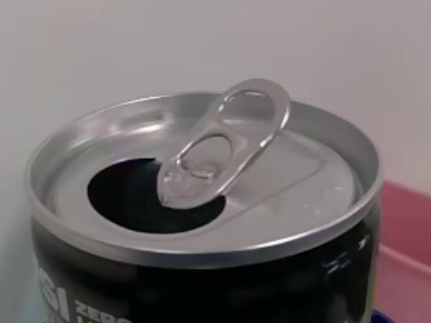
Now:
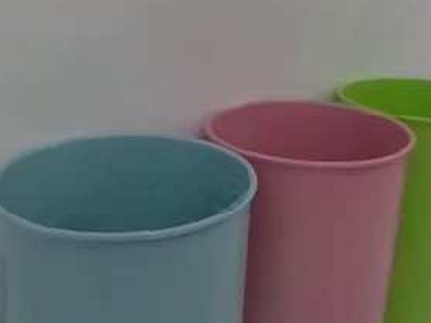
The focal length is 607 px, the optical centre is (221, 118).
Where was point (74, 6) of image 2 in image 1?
[216, 8]
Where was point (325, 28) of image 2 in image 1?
out of view
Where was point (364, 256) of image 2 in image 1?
out of view
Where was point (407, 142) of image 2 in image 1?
out of view
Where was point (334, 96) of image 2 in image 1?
out of view
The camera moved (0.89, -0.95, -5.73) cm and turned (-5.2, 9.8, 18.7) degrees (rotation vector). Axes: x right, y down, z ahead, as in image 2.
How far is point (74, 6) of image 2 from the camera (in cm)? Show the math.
In image 1: (216, 8)
Lens distortion: small
Without the rotation = (216, 8) rotated by (5.2, -9.8, -18.7) degrees = (66, -27)
Parallax in y = -27 - 6 = -33 px
Pixels from centre = -27 - 118 = -145 px
Depth = (focal length * move down - pixels from centre * move ahead) / parallax = (607 * (-0.95) - (-145) * (-5.73)) / (-33) = (-576.65 - 830.85) / (-33) = -1407.5 / (-33) = 42.7 cm
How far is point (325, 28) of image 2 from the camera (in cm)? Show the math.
In image 1: out of view, so can't triangulate
Depth ~ 59.0 cm
